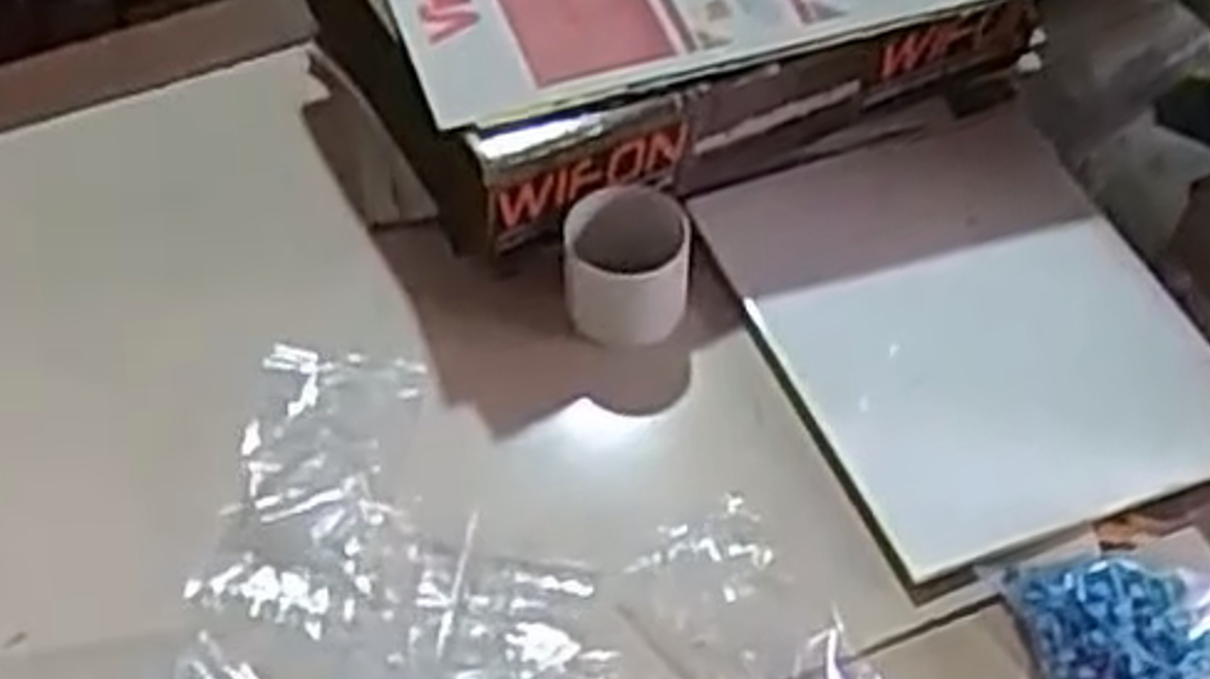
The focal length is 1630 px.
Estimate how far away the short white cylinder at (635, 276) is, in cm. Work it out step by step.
Opposite edges: (629, 184), (628, 347)
True size ≈ 7.8 cm
Size in the image = sqrt((629 - 628)^2 + (347 - 184)^2) = 163 px
Depth = focal length * true size / size in the image = 1630 * 7.8 / 163 = 78.0 cm
